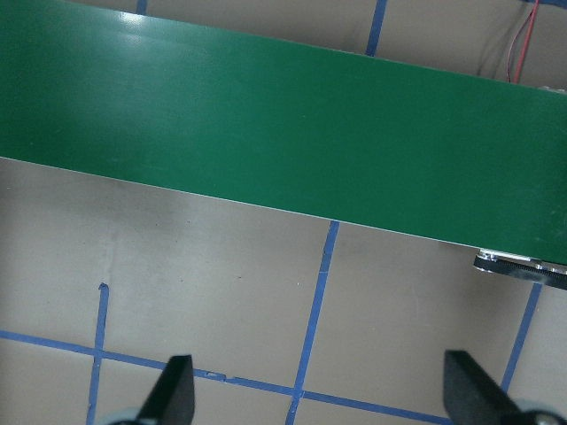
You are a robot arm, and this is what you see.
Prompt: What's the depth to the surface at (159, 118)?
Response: 0.377 m

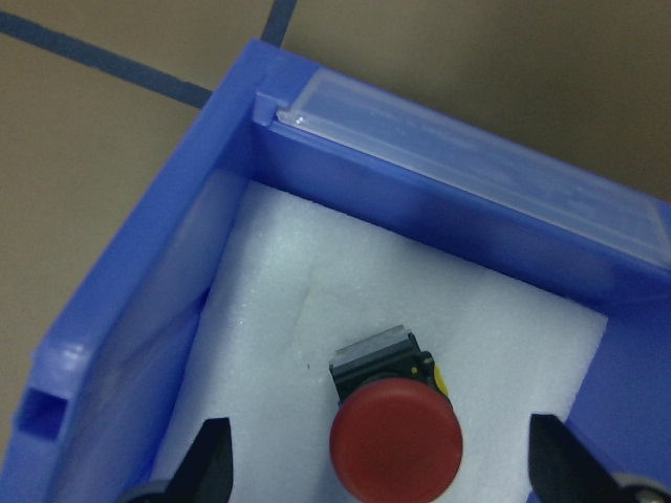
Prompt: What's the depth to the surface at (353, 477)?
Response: 0.138 m

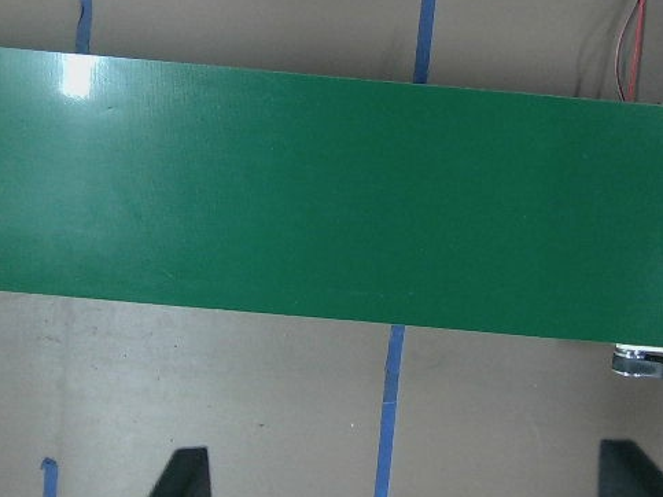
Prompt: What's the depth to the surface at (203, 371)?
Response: 0.476 m

